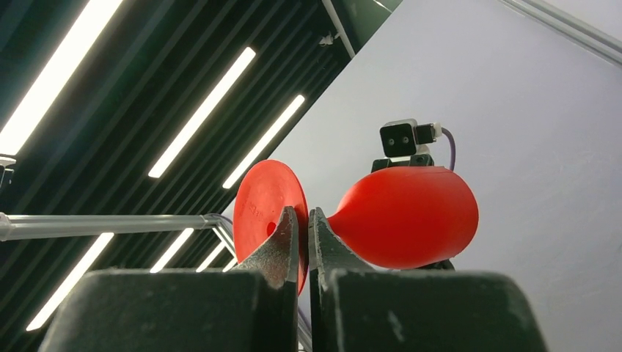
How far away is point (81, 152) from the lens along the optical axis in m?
1.816

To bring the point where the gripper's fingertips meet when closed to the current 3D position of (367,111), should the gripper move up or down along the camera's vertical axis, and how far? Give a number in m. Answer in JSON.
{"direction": "up", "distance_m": 0.204}

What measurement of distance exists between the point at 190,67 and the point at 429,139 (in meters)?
1.896

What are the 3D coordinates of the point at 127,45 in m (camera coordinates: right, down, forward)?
(-0.922, -0.665, 1.592)

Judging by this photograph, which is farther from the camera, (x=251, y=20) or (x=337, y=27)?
(x=337, y=27)

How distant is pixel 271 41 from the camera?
2.242 m

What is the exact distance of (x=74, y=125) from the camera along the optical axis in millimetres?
1680

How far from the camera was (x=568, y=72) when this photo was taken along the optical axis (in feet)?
2.402

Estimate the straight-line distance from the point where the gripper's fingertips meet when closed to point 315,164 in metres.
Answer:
0.794

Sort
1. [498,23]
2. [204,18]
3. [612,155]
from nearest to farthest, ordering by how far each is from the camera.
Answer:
[612,155] < [498,23] < [204,18]

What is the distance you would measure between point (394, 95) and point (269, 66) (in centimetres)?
174.4

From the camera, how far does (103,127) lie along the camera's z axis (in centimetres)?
180.2

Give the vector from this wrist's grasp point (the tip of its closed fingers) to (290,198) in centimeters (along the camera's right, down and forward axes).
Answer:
(-0.8, -0.7, 0.2)

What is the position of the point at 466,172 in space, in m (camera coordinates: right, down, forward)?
(0.393, -0.011, 0.792)

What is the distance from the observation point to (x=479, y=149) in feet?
2.578

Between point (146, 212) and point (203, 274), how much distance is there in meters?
2.864

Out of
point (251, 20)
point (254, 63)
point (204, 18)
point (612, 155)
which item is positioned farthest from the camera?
point (254, 63)

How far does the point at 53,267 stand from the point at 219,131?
1.553 metres

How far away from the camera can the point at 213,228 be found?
40.38 inches

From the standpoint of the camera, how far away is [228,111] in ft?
7.995

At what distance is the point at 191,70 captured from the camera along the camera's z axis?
1.953 metres

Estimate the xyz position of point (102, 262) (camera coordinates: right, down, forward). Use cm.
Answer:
(-177.6, 73.6, 269.7)

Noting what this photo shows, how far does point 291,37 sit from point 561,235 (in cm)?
214.2

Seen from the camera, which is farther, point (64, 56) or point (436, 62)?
point (64, 56)

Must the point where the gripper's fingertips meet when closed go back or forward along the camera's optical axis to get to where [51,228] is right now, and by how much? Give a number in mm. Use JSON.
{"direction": "forward", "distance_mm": 432}

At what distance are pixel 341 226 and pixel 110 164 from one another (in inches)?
87.68

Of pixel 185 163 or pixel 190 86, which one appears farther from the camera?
pixel 185 163
